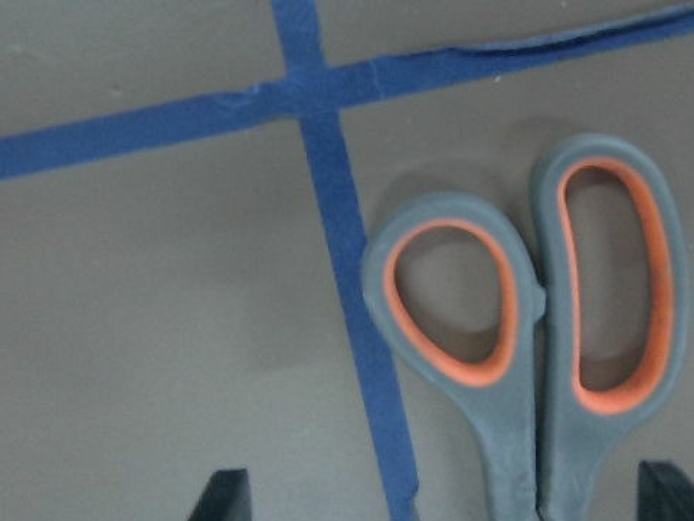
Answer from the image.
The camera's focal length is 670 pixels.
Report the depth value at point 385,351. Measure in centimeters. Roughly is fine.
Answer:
17 cm
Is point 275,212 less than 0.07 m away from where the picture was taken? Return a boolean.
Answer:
False
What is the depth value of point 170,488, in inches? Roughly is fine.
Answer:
7 in
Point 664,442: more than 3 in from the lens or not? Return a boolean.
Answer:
True
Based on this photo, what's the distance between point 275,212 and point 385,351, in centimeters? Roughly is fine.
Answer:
4 cm
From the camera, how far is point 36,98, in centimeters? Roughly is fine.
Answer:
16 cm
